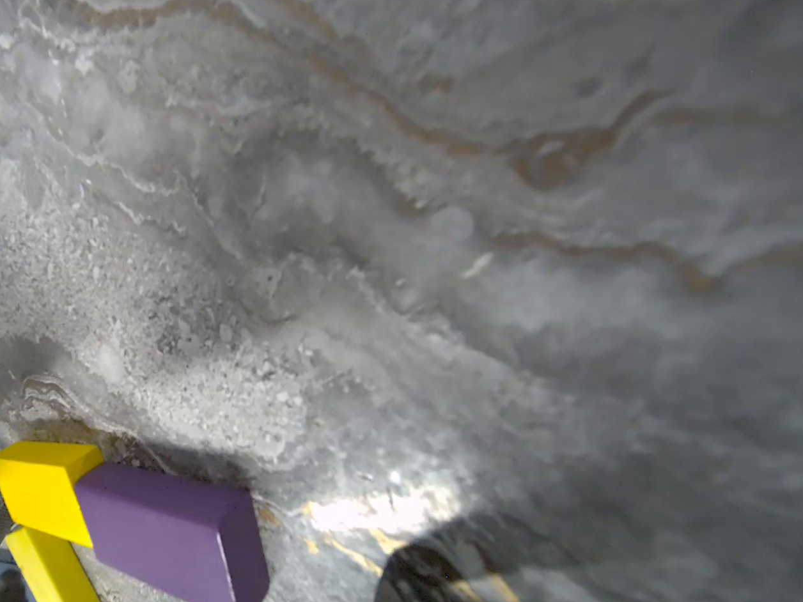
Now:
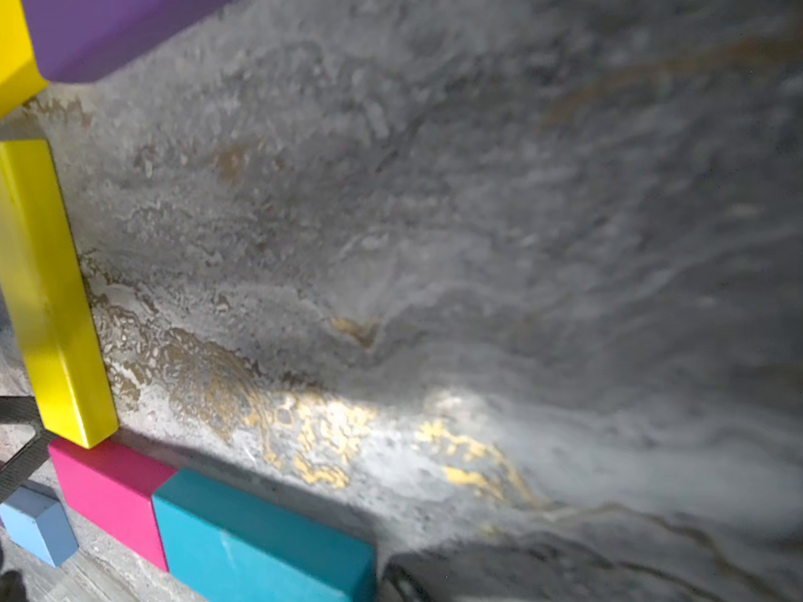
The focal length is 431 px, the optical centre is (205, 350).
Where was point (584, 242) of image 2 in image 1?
out of view
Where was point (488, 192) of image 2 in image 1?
out of view
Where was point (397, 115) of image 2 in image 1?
out of view
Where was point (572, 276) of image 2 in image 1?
out of view
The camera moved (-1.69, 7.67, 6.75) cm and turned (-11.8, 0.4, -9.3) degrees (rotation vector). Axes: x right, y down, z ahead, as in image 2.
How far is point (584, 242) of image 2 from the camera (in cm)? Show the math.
In image 1: out of view, so can't triangulate
Depth by eye ≈ 5.6 cm
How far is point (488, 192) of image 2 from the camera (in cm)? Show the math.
In image 1: out of view, so can't triangulate
Depth by eye ≈ 6.1 cm
